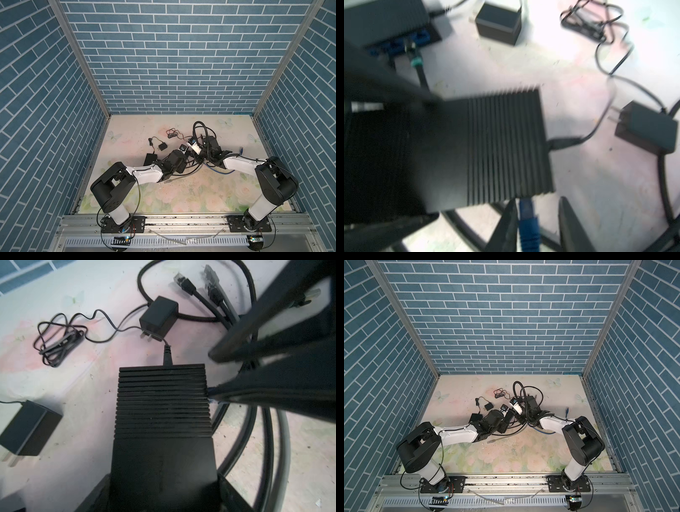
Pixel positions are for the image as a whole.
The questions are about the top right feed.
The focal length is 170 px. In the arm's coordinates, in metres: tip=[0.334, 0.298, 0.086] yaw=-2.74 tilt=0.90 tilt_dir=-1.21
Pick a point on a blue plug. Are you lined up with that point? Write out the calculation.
Blue plug: at (527, 214)
Going straight down, the gripper lands at: (533, 205)
Offset right in the picture ≈ -0.004 m
Offset up in the picture ≈ -0.005 m
Picture right, in the arm's axes = (cos(yaw), sin(yaw)) = (cos(-2.74), sin(-2.74)) = (-0.920, -0.391)
Picture up, in the arm's axes = (-sin(yaw), cos(yaw)) = (0.391, -0.920)
Move = offset right × picture right + offset up × picture up = -0.004 × (-0.920, -0.391) + (-0.005) × (0.391, -0.920) = (0.002, 0.006) m
Goal = tip + move = (0.334, 0.298) + (0.002, 0.006) = (0.336, 0.304) m
Distance to move = √(0.002² + 0.006²) = 0.006 m
Lined up (within 0.02 m)? 0.006 < 0.02, so yes
